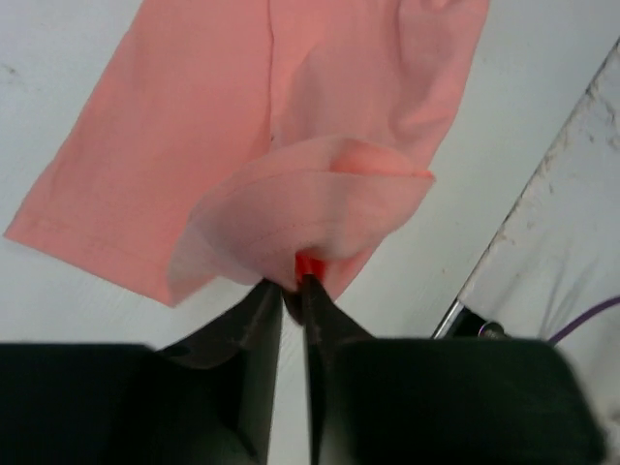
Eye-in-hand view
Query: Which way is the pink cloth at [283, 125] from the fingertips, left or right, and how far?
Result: Roughly 1.4 centimetres left.
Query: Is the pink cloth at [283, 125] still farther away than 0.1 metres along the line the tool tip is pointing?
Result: Yes.
